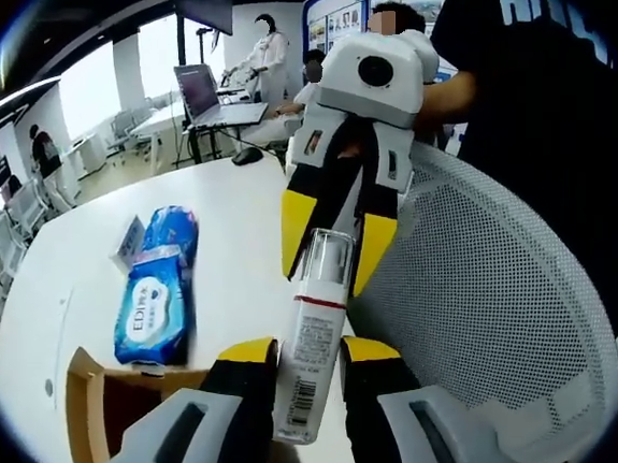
Could you estimate how far point (287, 355) is from the camera? A rough figure will do. Don't use digits.
ten centimetres

Point (239, 245): how much farther than point (322, 356)? A rough figure will do. Don't use digits.
thirty centimetres

depth of point (482, 344)
A rough figure will do. Don't use digits.
sixteen centimetres

the depth at point (339, 127)? A rough figure will do. Don't use digits.
fifteen centimetres

Please report the distance between the lens and point (447, 344). A rough figure will do. Don't use digits.
nineteen centimetres

How far back from the lens is point (287, 201)? A rough figure will do. Don't use digits.
thirteen centimetres

